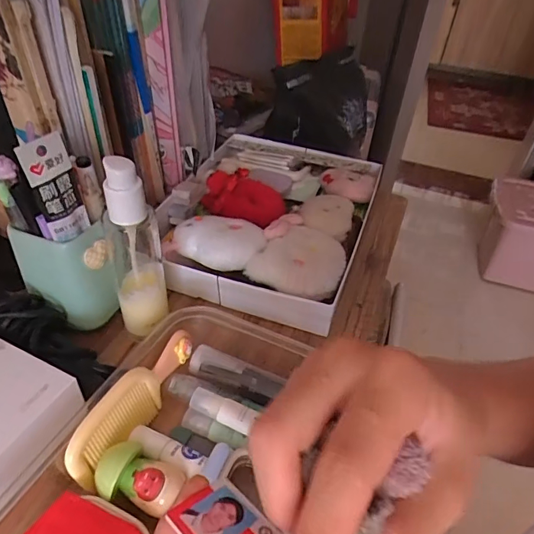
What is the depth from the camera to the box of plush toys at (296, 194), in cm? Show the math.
Edges: (160, 203), (353, 262)
Real size parallel to the image plane ≈ 24.5 cm
Size in the image = √((353 − 160)² + (262 − 203)²) = 202 px
Focal length ≈ 440 px
Distance = focal length × real size ÷ size in the image = 440 × 24.5 ÷ 202 = 53.4 cm
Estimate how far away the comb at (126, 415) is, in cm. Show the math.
Edges: (187, 333), (72, 477)
Real size parallel to the image plane ≈ 14.2 cm
Size in the image = √((187 − 72)² + (477 − 333)²) = 184 px
Distance = focal length × real size ÷ size in the image = 440 × 14.2 ÷ 184 = 34.0 cm
